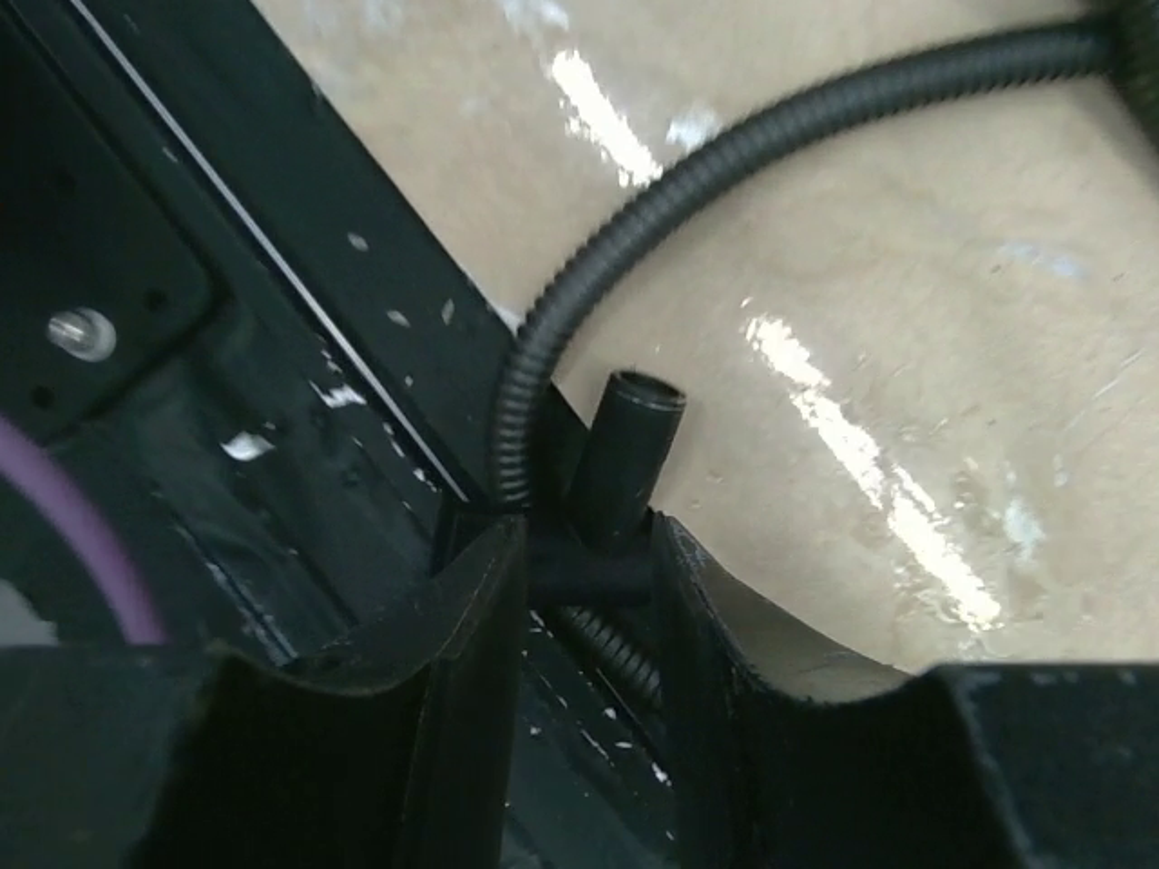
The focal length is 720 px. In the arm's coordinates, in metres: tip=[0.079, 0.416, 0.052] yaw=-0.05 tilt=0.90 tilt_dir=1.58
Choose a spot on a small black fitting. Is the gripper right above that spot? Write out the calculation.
Small black fitting: pixel (641, 408)
Where the gripper would land: (596, 521)
Offset right in the picture ≈ 0.012 m
Offset up in the picture ≈ 0.027 m
Picture right, in the arm's axes = (cos(yaw), sin(yaw)) = (cos(-0.05), sin(-0.05)) = (0.999, -0.050)
Picture up, in the arm's axes = (-sin(yaw), cos(yaw)) = (0.050, 0.999)
Move = offset right × picture right + offset up × picture up = 0.012 × (0.999, -0.050) + 0.027 × (0.050, 0.999) = (0.013, 0.026) m
Target = tip + move = (0.079, 0.416) + (0.013, 0.026) = (0.092, 0.442) m
Length of the move = √(0.013² + 0.026²) = 0.029 m
Lined up (within 0.02 m)? 0.029 ≥ 0.02, so no
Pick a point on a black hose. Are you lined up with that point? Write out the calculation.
Black hose: pixel (1072, 49)
Where the gripper would land: (596, 521)
Offset right in the picture ≈ 0.114 m
Offset up in the picture ≈ 0.113 m
Picture right, in the arm's axes = (cos(yaw), sin(yaw)) = (cos(-0.05), sin(-0.05)) = (0.999, -0.050)
Picture up, in the arm's axes = (-sin(yaw), cos(yaw)) = (0.050, 0.999)
Move = offset right × picture right + offset up × picture up = 0.114 × (0.999, -0.050) + 0.113 × (0.050, 0.999) = (0.120, 0.107) m
Target = tip + move = (0.079, 0.416) + (0.120, 0.107) = (0.199, 0.523) m
Length of the move = √(0.120² + 0.107²) = 0.161 m
Lined up (within 0.02 m)? 0.161 ≥ 0.02, so no
